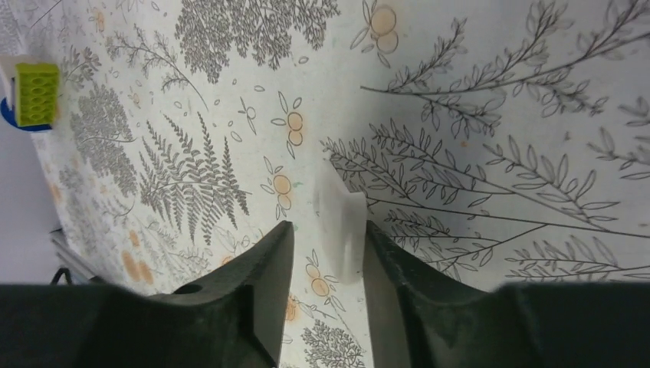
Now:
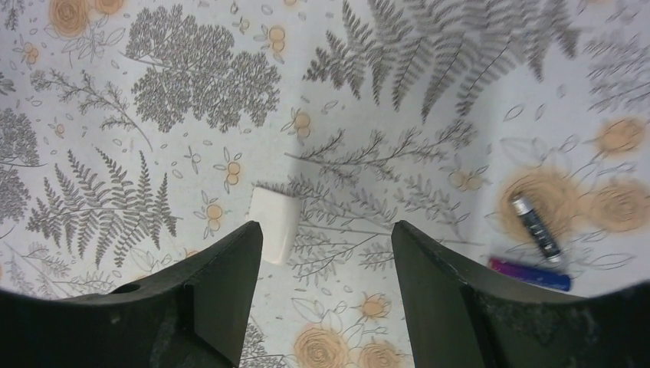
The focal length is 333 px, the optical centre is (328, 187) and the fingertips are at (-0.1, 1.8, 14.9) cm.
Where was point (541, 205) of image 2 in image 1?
out of view
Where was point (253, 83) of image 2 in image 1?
out of view
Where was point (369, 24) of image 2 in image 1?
out of view
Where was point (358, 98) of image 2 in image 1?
out of view
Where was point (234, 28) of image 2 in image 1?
out of view
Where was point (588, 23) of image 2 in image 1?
out of view
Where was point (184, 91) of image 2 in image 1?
[222, 19]
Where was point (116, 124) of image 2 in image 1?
[173, 83]
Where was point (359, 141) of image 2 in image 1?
[497, 37]
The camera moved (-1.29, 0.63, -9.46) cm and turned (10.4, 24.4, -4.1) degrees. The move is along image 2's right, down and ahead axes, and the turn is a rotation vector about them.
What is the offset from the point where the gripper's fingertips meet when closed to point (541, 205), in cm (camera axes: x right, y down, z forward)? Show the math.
Match in image 1: out of view, so can't triangulate
Estimated depth ≈ 19.2 cm
Right of the camera ≈ 12.5 cm
Down from the camera ≈ 1.0 cm
Offset = (right, down, depth) - fingertips = (12.5, 1.0, 19.2) - (-0.1, 1.8, 14.9) = (12.6, -0.8, 4.3) cm
Between the fingers? no
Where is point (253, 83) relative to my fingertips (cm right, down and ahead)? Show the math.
Match in image 1: out of view, so can't triangulate
Estimated depth ≈ 22.8 cm
Right of the camera = (x - centre x) × depth / focal length = (253 - 328) × 22.8 / 333 = -5.1 cm
Down from the camera = (y - centre y) × depth / focal length = (83 - 187) × 22.8 / 333 = -7.1 cm
Offset = (right, down, depth) - fingertips = (-5.1, -7.1, 22.8) - (-0.1, 1.8, 14.9) = (-5.0, -8.9, 7.9) cm
Between the fingers? no
